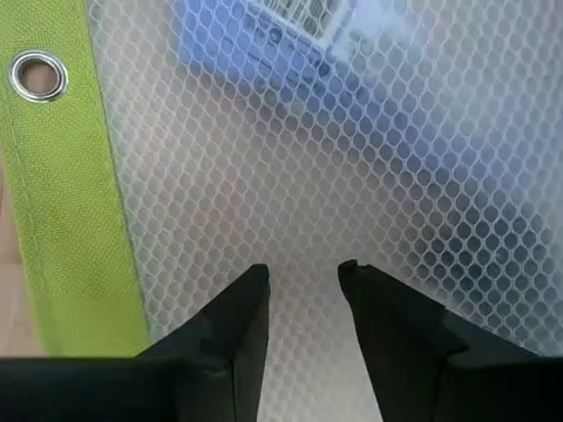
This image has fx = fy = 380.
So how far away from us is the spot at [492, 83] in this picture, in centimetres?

11.6 centimetres or so.

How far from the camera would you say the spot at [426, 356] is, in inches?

The camera is 2.5 inches from the spot at [426, 356].

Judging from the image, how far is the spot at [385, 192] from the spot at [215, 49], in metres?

They're about 0.065 metres apart.

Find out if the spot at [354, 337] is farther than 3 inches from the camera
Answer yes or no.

Yes.

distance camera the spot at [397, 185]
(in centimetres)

The depth is 11.6 centimetres.

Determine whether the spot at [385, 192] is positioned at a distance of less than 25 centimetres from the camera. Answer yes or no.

Yes.

